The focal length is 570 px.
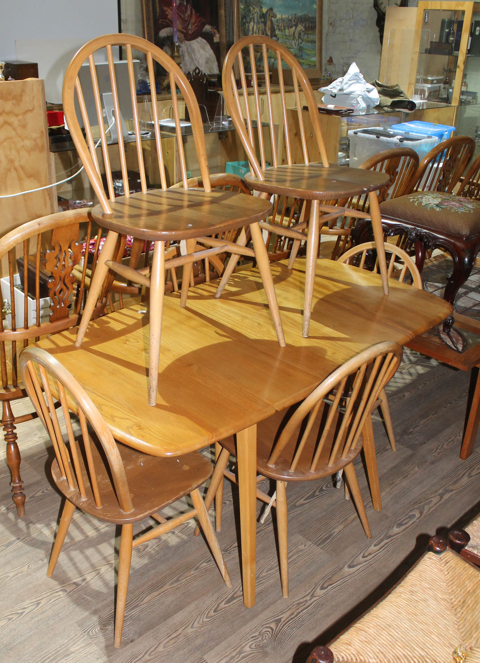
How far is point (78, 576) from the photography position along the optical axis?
170 cm

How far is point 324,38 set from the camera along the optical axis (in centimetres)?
642

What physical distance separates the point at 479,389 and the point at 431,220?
2.41 feet

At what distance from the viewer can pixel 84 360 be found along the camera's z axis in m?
1.52

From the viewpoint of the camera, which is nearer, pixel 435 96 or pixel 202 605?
pixel 202 605

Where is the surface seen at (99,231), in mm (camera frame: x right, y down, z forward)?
(-436, -308, 1775)

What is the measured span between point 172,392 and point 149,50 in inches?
38.0

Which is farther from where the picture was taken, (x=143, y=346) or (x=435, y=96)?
(x=435, y=96)

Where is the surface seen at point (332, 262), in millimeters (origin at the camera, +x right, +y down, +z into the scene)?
(367, -272, 2279)

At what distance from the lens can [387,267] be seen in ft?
7.91

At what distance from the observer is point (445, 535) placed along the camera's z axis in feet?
6.17

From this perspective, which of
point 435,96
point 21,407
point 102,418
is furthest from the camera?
point 435,96

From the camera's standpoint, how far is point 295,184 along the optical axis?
1.70m

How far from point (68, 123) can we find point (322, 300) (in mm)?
962

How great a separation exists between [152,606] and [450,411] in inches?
61.8

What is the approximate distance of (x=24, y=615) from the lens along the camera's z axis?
1.58m

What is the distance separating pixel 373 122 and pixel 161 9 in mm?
2634

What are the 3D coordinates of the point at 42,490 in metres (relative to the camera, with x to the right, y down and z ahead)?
(-0.69, 0.56, 2.02)

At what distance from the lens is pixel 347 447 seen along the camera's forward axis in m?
1.56

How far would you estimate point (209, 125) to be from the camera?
3.22m

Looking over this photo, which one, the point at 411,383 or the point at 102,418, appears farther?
the point at 411,383

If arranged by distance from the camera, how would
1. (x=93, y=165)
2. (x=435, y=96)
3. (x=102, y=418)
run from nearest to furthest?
(x=102, y=418) → (x=93, y=165) → (x=435, y=96)

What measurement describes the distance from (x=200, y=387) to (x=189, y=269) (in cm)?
59
